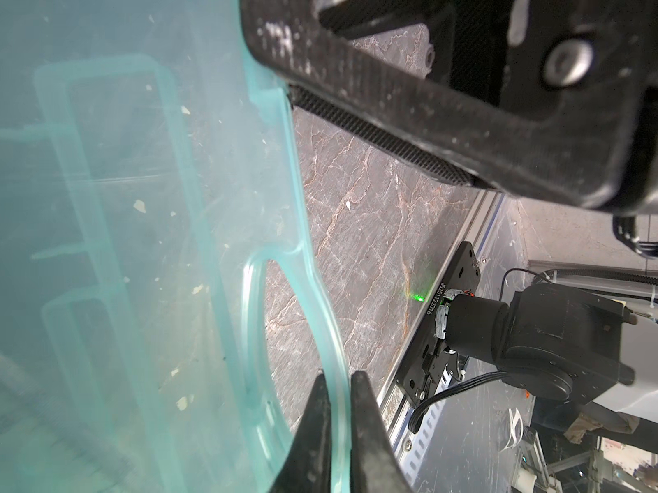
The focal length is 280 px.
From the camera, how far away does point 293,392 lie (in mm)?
196

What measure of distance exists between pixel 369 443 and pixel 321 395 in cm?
2.0

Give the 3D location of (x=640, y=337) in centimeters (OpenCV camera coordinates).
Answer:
(22.9, 6.3, 19.5)

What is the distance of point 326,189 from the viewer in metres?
0.20

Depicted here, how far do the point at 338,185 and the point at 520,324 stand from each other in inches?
7.55

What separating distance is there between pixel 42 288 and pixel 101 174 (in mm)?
47

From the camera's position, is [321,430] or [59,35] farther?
[59,35]

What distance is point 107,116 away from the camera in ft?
0.40

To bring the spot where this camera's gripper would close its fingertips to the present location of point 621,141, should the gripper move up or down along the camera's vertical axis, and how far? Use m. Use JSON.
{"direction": "up", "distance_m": 0.063}

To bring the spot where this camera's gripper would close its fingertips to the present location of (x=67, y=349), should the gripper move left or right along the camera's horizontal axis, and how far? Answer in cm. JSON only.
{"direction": "left", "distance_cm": 11.1}

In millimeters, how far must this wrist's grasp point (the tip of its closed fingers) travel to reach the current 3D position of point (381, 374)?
184

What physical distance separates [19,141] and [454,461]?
49.3 centimetres

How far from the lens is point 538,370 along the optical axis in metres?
0.22

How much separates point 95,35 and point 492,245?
0.47 m

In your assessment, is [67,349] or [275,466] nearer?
[67,349]

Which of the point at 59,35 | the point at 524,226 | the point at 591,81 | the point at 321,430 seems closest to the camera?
the point at 591,81

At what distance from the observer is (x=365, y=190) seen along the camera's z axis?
0.23m

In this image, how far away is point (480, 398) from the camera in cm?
42.1

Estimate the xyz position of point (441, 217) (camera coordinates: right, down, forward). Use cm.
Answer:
(13.3, -3.3, 32.0)

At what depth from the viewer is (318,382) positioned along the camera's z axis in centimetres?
9.0

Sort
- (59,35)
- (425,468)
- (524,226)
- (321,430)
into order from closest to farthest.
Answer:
(321,430) < (59,35) < (425,468) < (524,226)

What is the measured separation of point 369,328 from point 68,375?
0.19 meters

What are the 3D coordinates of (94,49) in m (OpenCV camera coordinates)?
(-0.098, -0.078, 0.117)

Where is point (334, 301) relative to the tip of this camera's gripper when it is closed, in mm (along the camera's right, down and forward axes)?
(1, -7, 120)

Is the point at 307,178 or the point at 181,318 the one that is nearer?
the point at 181,318

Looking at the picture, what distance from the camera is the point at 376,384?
25.9 cm

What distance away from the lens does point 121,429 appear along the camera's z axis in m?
0.13
